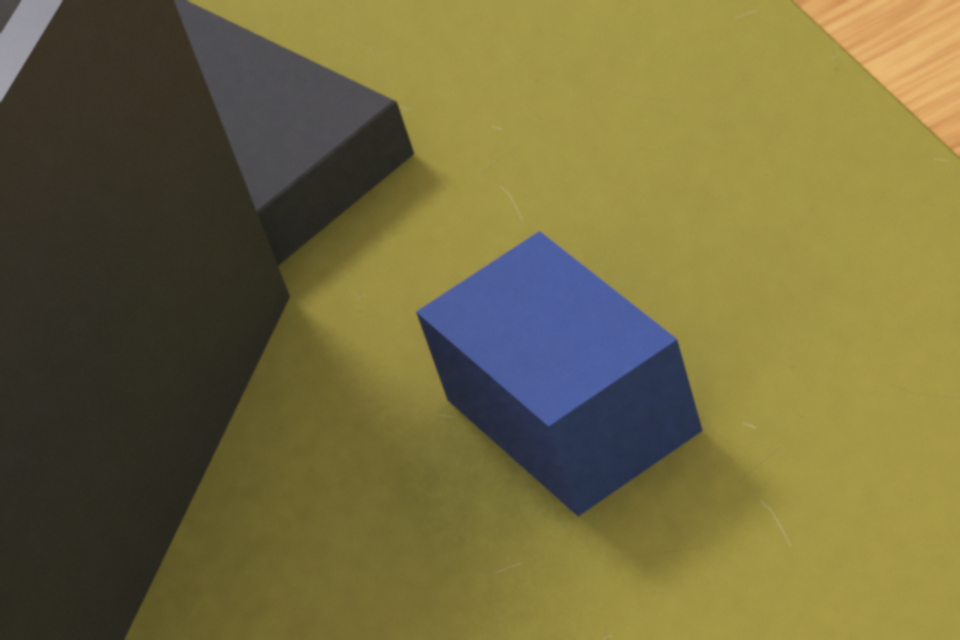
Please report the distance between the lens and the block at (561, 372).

89.7 centimetres

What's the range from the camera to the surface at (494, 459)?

93.5 centimetres

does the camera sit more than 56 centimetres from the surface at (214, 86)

Yes

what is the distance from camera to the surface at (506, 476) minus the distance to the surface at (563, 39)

-15.3 centimetres

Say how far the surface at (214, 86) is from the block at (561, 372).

23.0 centimetres

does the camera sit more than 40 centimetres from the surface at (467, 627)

Yes

